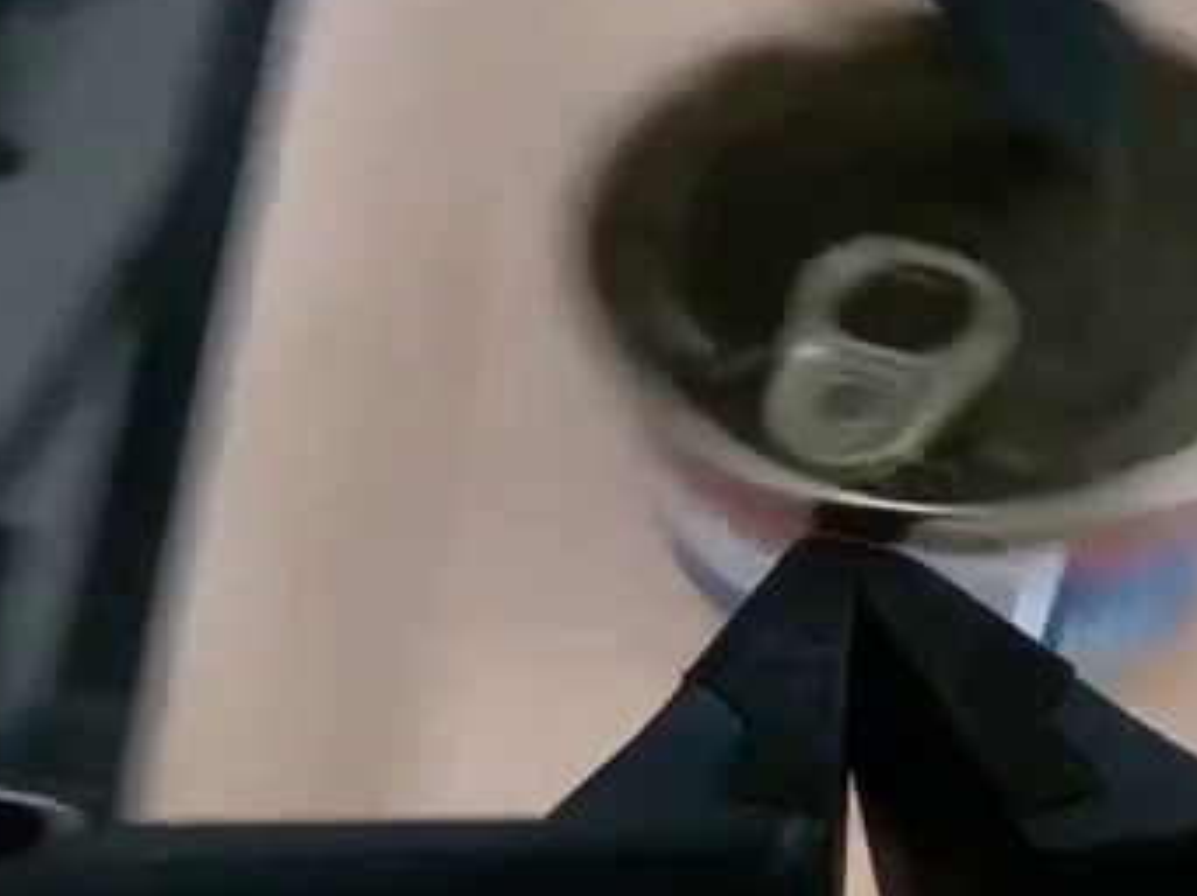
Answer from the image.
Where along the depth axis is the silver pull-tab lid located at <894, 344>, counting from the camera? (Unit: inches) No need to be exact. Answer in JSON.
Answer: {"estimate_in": 5}
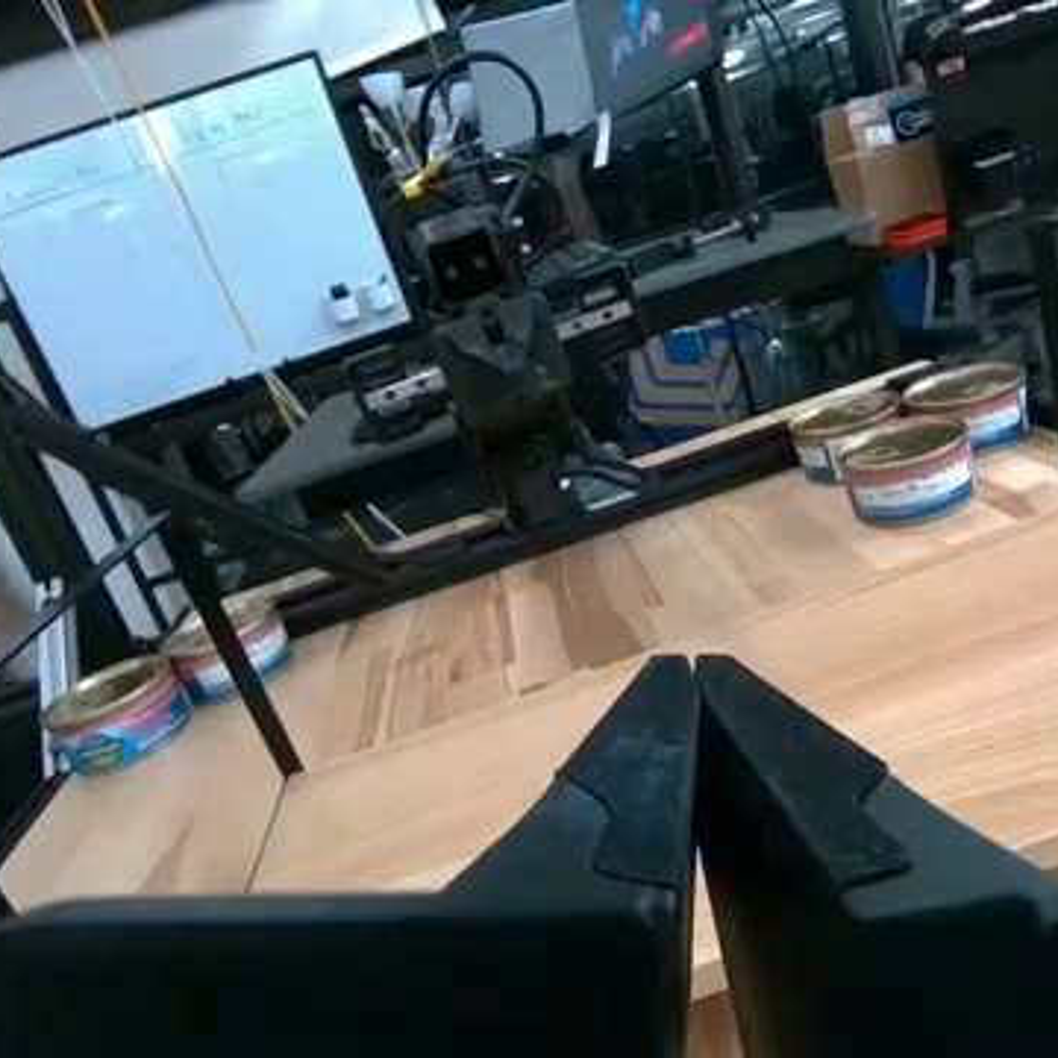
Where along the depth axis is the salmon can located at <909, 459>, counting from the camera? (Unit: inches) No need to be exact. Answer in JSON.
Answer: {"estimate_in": 25}
